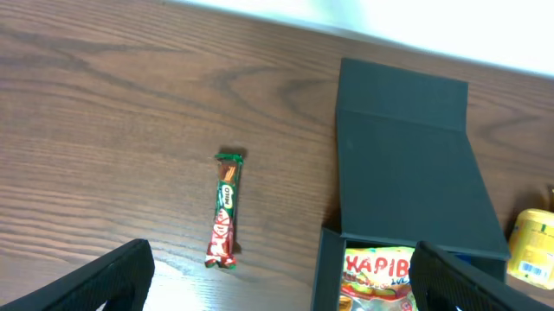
If the container near (531,238) is moved to line up with the still gripper, must that move be to the right? Return JSON.
Answer: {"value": false}
Quick check: does the lid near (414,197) need to move right to match the stationary gripper's horizontal position? Return JSON.
Answer: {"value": false}
If the gripper moves 0.1 meters forward, will its fingertips overshoot the container near (531,238)? Return JSON.
Answer: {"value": false}
